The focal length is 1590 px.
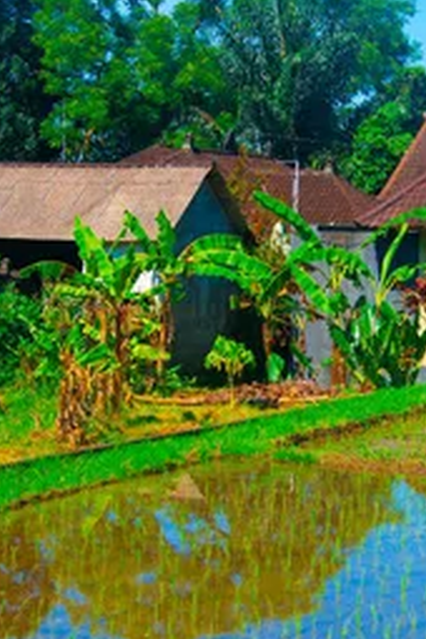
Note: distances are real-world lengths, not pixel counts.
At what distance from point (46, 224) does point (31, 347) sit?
5.96 meters

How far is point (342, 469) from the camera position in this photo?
43.5 ft

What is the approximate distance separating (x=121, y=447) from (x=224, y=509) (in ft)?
7.73

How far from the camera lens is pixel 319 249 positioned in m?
19.0

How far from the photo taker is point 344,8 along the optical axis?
6602cm

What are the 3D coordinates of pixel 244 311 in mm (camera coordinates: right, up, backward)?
(468, 114, -23735)

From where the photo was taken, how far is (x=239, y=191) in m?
27.4

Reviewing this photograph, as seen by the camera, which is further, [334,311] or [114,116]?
[114,116]

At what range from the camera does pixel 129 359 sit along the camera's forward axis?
1609cm

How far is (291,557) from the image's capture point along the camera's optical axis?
987 centimetres

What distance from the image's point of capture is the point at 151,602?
28.4 feet

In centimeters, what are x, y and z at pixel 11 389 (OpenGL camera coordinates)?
(-220, -77, -1750)

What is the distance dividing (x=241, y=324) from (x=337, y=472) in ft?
35.3

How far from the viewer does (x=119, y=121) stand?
51481 mm

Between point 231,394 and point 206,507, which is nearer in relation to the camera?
point 206,507

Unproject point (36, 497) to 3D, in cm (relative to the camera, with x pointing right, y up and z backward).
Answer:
(-125, -126, -1132)

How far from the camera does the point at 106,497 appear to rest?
38.2ft

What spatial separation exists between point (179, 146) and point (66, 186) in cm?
1757

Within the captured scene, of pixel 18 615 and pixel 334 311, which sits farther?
pixel 334 311

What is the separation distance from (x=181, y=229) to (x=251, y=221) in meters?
3.24

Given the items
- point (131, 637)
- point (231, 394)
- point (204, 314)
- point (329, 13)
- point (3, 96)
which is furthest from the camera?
point (329, 13)

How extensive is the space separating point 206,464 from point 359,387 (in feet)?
21.0

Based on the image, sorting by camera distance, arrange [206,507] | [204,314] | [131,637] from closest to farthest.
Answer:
[131,637]
[206,507]
[204,314]
